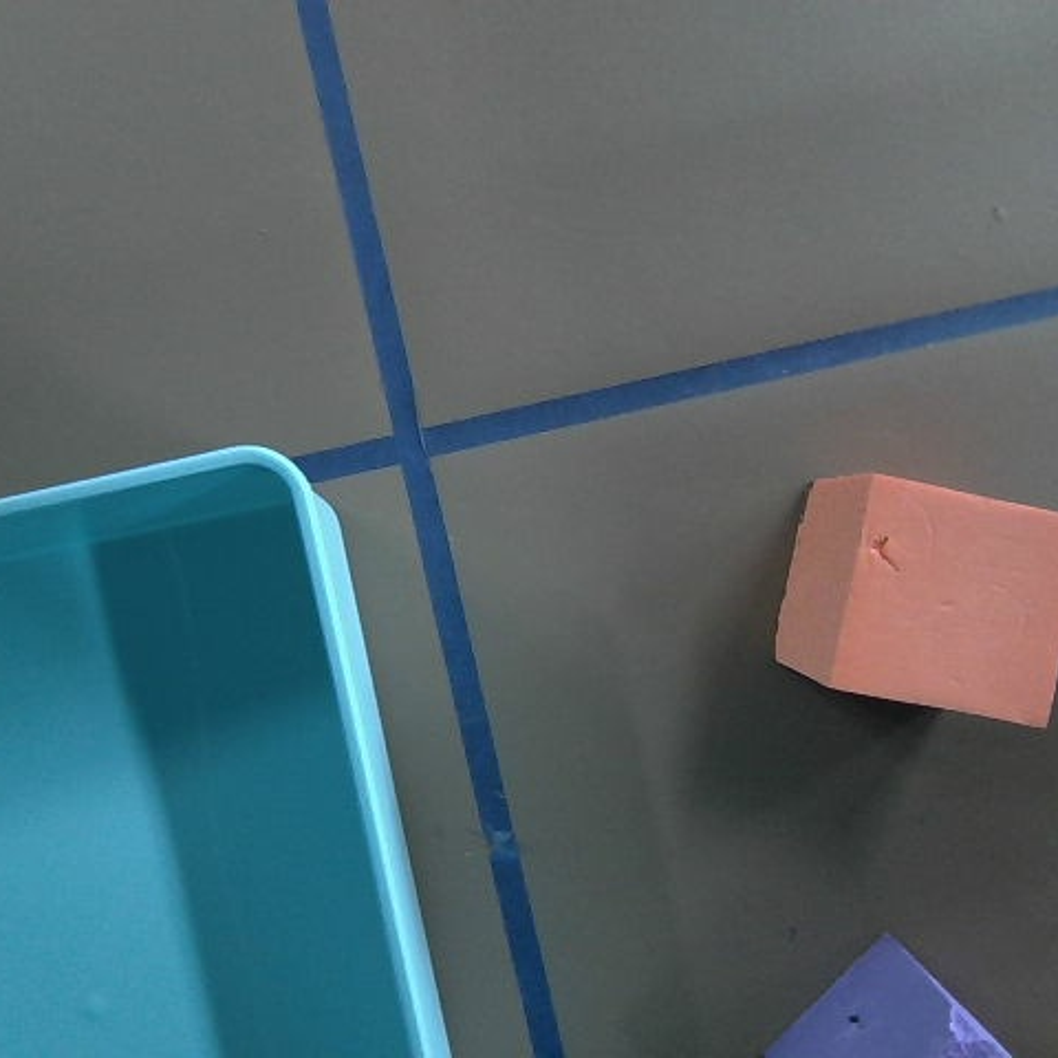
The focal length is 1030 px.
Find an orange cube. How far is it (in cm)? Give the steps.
Pixel: (933, 596)
Endpoints: (907, 701), (952, 489)
Apparent size = sqrt((952 - 907)^2 + (701 - 489)^2) = 217 px
Physical size: about 6.1 cm
Depth = focal length * physical size / apparent size = 1030 * 6.1 / 217 = 29.0 cm
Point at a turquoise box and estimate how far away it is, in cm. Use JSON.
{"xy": [80, 772], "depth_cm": 33.7}
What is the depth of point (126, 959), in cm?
33.9
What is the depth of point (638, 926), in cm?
34.7
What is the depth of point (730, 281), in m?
0.34
